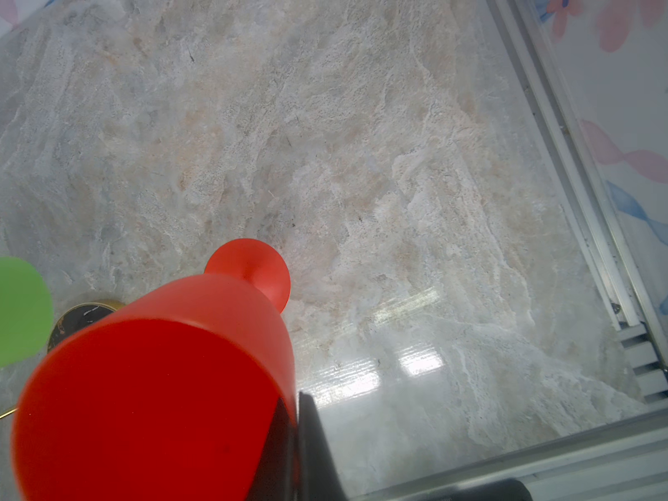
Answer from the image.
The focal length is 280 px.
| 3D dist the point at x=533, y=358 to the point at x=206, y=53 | 506 mm. |
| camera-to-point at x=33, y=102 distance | 343 mm. |
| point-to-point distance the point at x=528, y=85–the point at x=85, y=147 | 547 mm. |
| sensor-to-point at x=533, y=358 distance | 335 mm. |
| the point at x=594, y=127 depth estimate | 328 mm. |
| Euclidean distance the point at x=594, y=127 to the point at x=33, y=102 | 693 mm. |
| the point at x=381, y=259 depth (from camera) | 336 mm. |
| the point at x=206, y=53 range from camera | 334 mm. |
